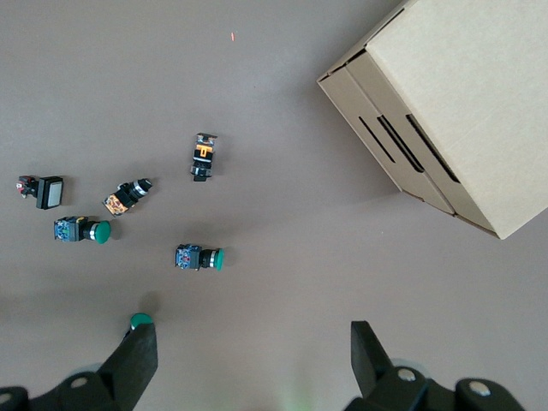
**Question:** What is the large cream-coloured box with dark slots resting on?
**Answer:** The grey surface

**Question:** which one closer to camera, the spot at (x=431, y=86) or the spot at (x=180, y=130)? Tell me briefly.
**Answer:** Closer: the spot at (x=431, y=86)

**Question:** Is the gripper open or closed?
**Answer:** Open

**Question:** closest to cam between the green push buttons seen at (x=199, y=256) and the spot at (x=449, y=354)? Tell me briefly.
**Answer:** The green push buttons seen at (x=199, y=256) is nearer.

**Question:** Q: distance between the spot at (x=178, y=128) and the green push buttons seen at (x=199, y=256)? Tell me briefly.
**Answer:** I'd say 215 millimetres.

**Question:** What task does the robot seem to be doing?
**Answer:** It seems to be picking up or sorting small electronic parts scattered on a grey surface.

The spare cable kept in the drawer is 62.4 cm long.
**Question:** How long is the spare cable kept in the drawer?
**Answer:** The spare cable is 62.4 cm long.

